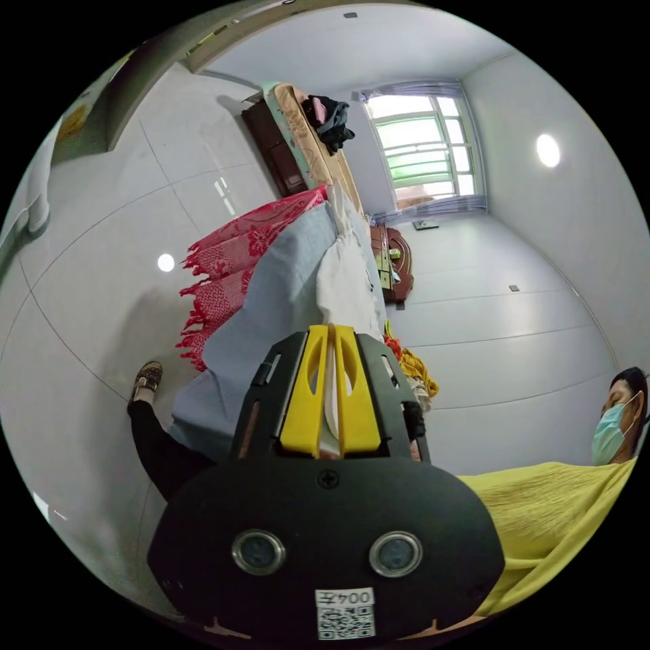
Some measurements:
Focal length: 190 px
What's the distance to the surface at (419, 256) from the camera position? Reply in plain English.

It's about 11.0 feet away.

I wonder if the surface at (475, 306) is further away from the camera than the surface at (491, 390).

Yes

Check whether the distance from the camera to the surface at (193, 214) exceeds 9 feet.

No

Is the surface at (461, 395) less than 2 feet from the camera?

No

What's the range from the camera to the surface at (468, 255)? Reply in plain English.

About 9.2 feet from the camera.

